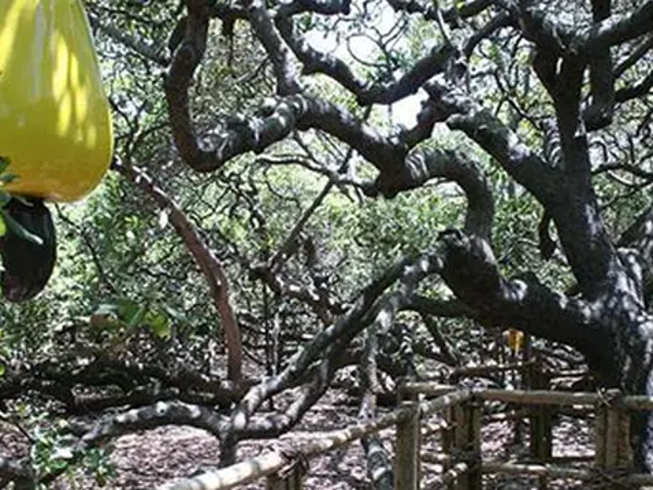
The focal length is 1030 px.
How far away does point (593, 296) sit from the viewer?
243 inches

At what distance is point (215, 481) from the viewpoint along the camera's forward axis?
263 cm

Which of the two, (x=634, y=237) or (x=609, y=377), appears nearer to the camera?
(x=609, y=377)

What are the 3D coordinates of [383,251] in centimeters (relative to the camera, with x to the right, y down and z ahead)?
(62, 7, 1105)

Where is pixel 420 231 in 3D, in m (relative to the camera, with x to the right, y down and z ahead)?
(0.97, -0.13, 10.54)

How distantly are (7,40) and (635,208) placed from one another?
10.1 m

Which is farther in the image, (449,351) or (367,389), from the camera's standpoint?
(449,351)

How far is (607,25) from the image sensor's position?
577 centimetres

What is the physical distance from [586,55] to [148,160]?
198 inches

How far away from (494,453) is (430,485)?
4.39 metres

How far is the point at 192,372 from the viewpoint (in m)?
10.2

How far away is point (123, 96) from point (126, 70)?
28 cm

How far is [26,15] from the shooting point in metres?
1.80

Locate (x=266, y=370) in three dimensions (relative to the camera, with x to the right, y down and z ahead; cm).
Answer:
(-70, 145, 1193)

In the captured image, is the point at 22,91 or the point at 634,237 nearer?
the point at 22,91

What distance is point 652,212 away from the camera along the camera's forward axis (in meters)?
6.57

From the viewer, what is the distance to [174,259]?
11.8 m

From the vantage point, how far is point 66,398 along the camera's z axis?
10686mm

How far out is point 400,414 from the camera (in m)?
3.81

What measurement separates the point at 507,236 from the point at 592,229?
3.57 metres

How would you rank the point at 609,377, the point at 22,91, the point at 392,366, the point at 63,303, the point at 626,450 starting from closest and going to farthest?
the point at 22,91 → the point at 626,450 → the point at 609,377 → the point at 392,366 → the point at 63,303

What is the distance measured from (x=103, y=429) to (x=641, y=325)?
310 cm

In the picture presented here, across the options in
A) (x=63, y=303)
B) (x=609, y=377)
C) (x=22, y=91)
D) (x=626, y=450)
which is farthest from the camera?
(x=63, y=303)
